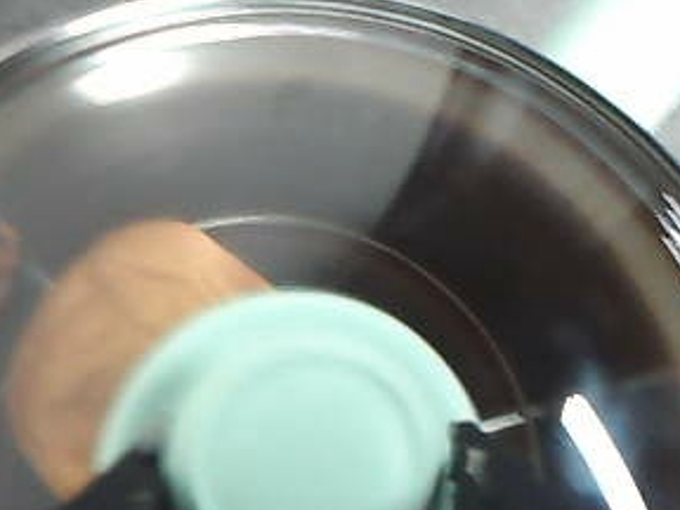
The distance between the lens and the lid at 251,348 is one hundred fourteen millimetres.
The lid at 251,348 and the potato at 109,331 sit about fifty-eight millimetres from each other.
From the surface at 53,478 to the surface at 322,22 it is eighty-two millimetres.
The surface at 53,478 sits one hundred sixty-four millimetres from the camera.
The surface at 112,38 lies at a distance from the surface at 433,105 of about fifty-three millimetres.
